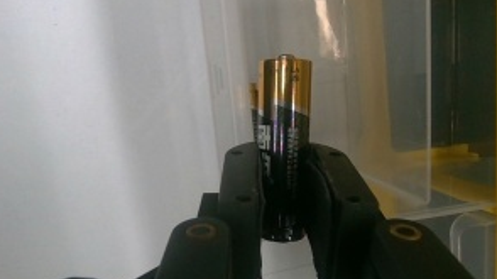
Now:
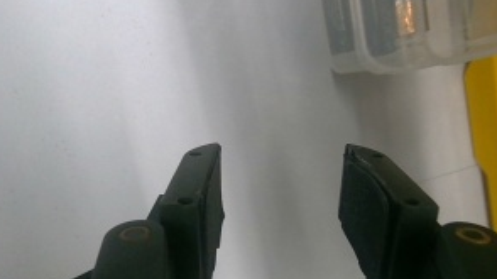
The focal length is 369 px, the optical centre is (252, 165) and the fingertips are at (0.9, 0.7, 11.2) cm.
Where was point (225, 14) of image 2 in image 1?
[161, 121]
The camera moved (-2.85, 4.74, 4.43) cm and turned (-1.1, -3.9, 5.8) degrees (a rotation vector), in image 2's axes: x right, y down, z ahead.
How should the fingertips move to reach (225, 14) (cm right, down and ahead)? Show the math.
In image 1: (161, 121)
Lens distortion: small
Without the rotation = (161, 121) rotated by (1.1, 3.9, -5.8) degrees = (183, 123)
Parallax in y = 123 - 14 = 109 px
Pixels from centre = 123 - 165 = -42 px
Depth = (focal length · move down - pixels from centre · move ahead) / parallax = (369 · 4.74 - (-42) · 4.43) / 109 = (1749.06 - (-186.06)) / 109 = 1935.12 / 109 = 17.8 cm
Right of the camera = (x - centre x) · depth / focal length = (225 - 252) · 17.8 / 369 = -1.3 cm
Down from the camera = (y - centre y) · depth / focal length = (14 - 165) · 17.8 / 369 = -7.3 cm
From the fingertips = (right, down, depth) - fingertips = (-1.3, -7.3, 17.8) - (0.9, 0.7, 11.2) = (-2.2, -8.0, 6.6) cm
Between the fingers? no
